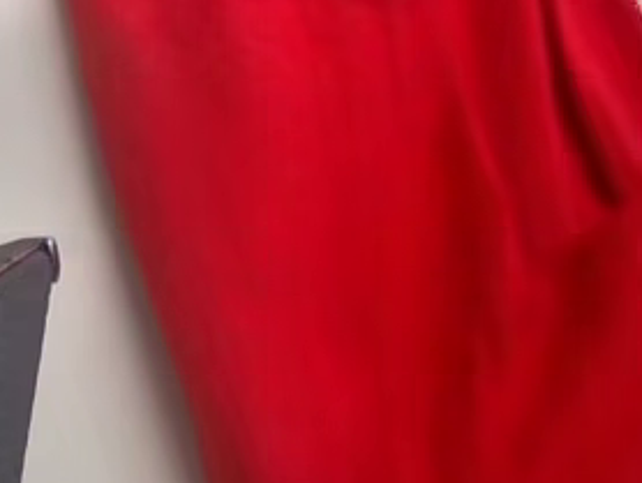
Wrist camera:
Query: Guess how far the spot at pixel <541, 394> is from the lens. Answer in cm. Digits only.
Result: 18.1
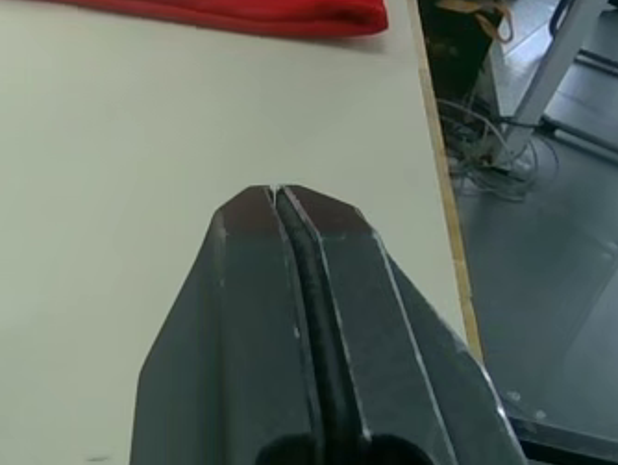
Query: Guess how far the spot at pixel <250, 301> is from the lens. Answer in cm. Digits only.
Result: 6.9
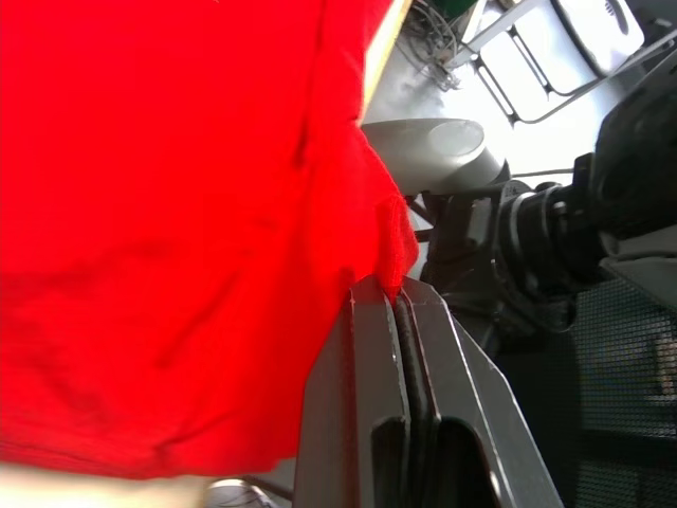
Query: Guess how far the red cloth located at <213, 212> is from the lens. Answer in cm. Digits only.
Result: 16.0
